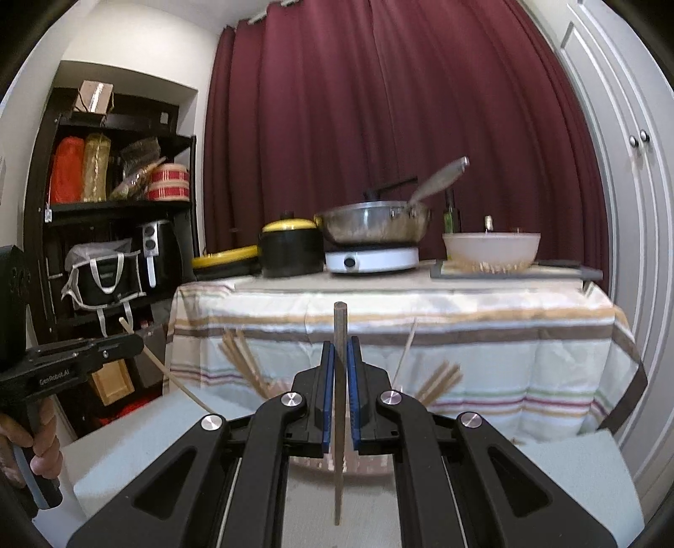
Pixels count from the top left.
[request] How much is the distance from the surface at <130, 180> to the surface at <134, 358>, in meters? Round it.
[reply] 0.70
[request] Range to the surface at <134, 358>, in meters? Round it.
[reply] 0.71
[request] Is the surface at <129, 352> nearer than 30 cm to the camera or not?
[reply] Yes
